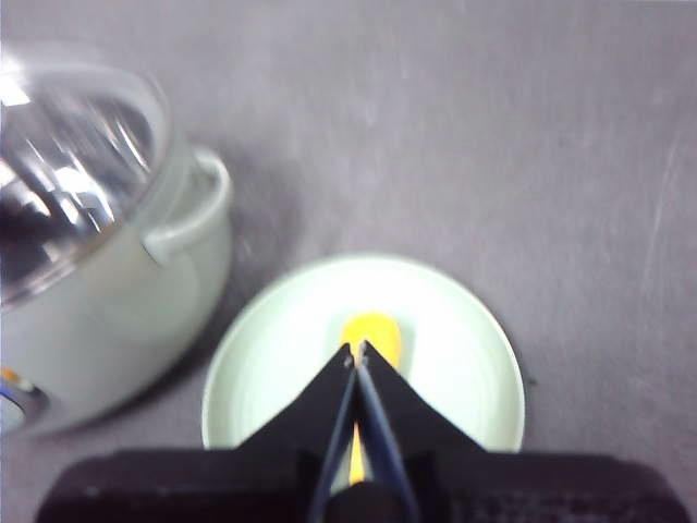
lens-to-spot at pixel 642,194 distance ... 0.412 m
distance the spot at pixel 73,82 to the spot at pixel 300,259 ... 0.214 m
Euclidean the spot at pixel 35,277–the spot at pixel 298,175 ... 0.270 m
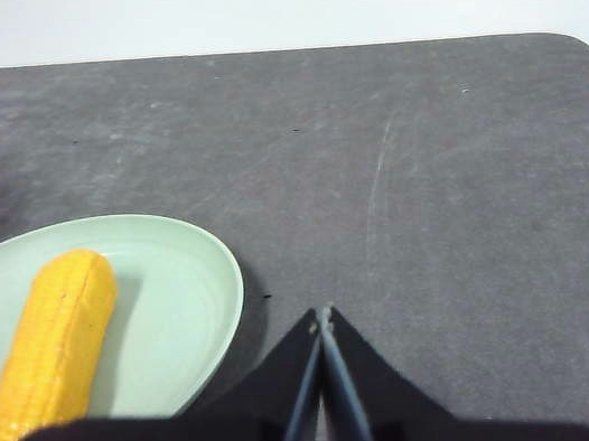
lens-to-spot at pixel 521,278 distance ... 0.301 m
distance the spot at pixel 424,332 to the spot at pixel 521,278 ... 0.076 m
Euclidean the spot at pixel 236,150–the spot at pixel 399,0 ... 0.374 m
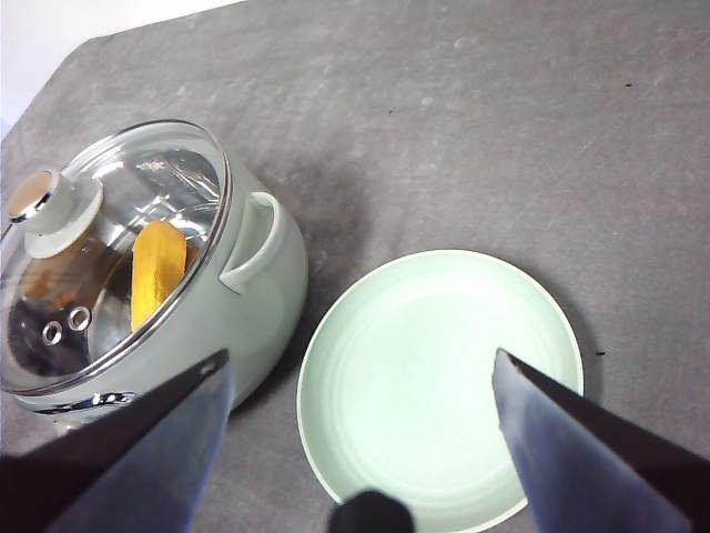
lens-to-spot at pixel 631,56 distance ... 0.441 m
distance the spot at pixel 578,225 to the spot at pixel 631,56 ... 0.180 m
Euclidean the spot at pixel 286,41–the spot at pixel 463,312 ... 0.505 m
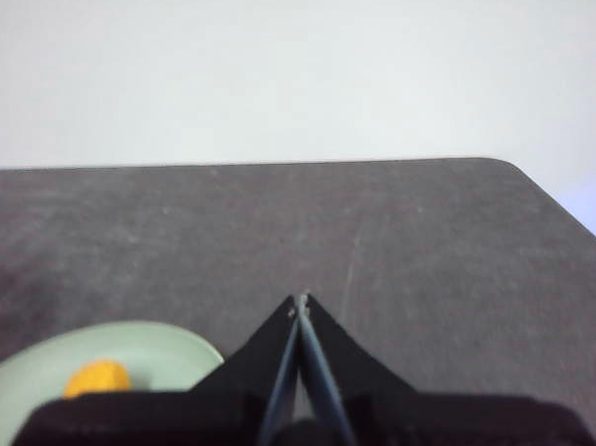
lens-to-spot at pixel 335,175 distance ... 0.733 m
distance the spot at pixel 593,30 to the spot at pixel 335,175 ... 0.448 m
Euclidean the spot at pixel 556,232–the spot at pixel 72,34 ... 0.754 m
